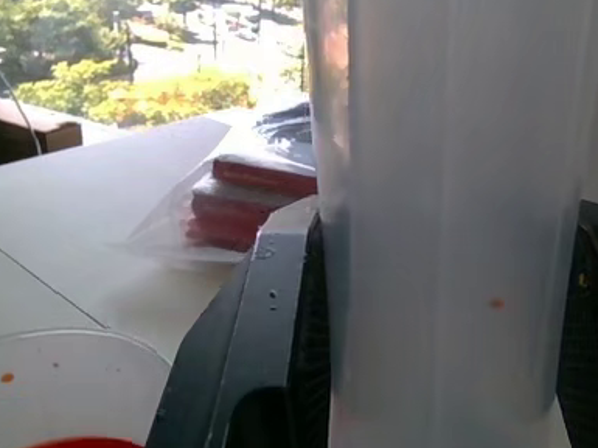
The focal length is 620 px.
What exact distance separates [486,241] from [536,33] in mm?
24

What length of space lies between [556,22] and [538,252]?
2.6 centimetres

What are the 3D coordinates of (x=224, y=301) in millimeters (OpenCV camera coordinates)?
(-8, 9, 71)

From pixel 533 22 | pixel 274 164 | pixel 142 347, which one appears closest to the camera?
pixel 533 22

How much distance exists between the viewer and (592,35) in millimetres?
63

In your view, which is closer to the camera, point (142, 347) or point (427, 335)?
point (427, 335)

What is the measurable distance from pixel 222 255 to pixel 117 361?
0.248 metres

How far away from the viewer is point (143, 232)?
53.0 cm

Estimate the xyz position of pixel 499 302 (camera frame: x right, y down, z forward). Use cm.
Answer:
(2.4, 0.9, 7.3)

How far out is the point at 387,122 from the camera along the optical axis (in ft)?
0.223

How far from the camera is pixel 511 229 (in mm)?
69

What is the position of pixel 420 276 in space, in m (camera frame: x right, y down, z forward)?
(0.014, 0.006, 0.073)

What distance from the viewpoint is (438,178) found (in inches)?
2.68

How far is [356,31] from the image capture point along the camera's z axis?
6.7 cm

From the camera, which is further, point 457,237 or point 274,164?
point 274,164

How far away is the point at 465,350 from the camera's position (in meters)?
0.075

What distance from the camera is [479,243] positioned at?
0.229ft

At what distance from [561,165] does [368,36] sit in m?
0.026

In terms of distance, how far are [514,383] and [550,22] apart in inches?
1.73

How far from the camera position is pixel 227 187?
1.616ft

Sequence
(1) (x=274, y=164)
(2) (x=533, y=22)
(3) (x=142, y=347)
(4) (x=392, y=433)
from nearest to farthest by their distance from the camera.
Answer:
1. (2) (x=533, y=22)
2. (4) (x=392, y=433)
3. (3) (x=142, y=347)
4. (1) (x=274, y=164)

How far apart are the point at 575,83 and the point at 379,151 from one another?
2.3 cm

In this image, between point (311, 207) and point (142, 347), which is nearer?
point (311, 207)
